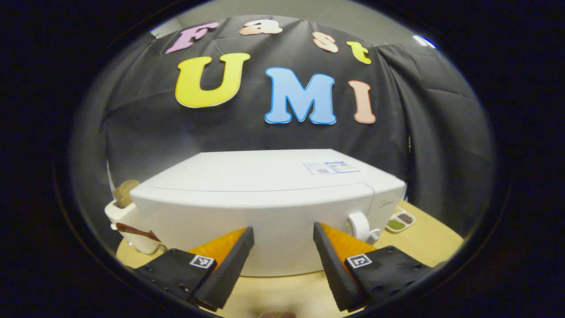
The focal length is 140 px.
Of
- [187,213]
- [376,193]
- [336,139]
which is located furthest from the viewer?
[336,139]

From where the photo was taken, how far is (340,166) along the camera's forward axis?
0.246m

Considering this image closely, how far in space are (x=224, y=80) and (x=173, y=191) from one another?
1.710ft

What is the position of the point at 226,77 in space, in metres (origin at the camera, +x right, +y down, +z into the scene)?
(-0.230, -0.388, 0.437)

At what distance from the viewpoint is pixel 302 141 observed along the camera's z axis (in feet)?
1.978

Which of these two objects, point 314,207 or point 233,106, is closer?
point 314,207

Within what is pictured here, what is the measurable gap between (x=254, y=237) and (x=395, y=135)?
987 millimetres

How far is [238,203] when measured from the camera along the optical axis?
12.7 centimetres

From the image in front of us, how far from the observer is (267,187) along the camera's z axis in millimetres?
165

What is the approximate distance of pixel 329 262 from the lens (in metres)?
0.073

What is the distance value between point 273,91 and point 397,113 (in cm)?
81.1

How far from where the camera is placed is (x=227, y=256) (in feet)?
0.241

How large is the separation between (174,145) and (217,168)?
0.377 m

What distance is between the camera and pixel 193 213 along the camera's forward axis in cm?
12.2

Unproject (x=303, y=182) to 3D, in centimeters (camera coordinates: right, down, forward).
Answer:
(2.5, 3.0, 17.6)

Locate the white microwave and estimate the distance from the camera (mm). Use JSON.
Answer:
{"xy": [264, 207], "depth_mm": 129}

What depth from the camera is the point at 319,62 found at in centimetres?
53.1

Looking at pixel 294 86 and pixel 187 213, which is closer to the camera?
pixel 187 213
